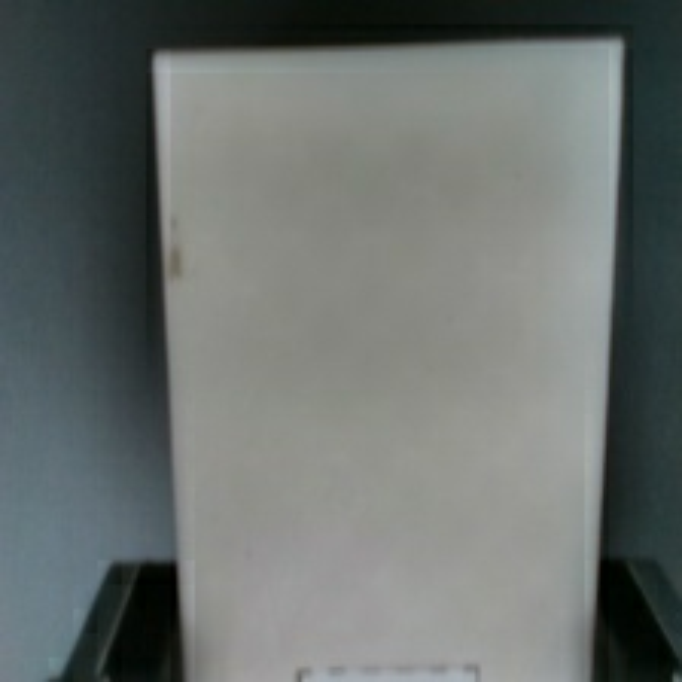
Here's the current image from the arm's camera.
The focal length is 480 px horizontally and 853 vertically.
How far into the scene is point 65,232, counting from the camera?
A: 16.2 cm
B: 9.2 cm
B
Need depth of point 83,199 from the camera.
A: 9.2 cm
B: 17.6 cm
A
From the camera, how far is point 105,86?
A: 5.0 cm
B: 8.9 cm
B
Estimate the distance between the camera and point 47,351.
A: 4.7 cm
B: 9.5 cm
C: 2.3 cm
B
